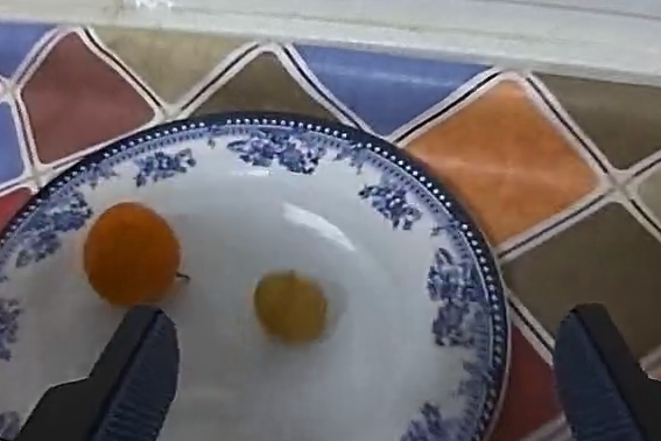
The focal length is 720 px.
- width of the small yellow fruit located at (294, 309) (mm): 27
